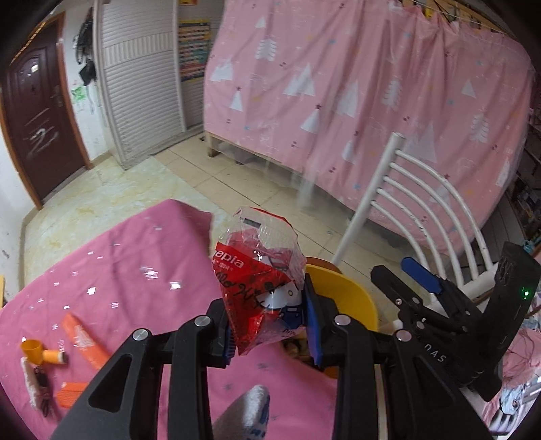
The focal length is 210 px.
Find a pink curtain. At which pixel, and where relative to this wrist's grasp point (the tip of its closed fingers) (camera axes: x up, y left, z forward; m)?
(372, 102), offset (0.656, -0.485, 0.646)

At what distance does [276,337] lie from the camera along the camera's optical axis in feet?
0.31

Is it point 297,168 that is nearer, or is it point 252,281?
point 252,281

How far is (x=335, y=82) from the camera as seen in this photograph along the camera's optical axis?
2.688ft

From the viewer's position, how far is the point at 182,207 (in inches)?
11.58

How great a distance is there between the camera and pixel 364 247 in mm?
1206

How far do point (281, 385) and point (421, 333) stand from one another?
12.9 cm

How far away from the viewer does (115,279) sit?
201 mm

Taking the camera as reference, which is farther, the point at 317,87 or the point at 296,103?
the point at 296,103

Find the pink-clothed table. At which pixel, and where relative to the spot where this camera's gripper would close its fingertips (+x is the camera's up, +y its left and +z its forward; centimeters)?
[135,271], offset (-1.5, 16.9, 8.2)

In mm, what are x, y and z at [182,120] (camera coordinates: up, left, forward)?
(1130, 912, 1769)

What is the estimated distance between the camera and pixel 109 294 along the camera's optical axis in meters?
0.19

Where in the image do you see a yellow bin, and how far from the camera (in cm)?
(340,278), 36.9 cm

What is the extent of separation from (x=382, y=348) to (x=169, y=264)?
0.761 feet

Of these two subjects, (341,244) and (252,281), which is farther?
(341,244)

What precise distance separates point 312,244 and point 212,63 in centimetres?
147.2

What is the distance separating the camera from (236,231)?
101 millimetres

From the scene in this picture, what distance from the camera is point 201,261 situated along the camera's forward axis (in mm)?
234

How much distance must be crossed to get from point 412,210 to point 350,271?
481mm

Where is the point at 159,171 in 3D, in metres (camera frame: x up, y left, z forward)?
(0.509, 0.970, 1.554)
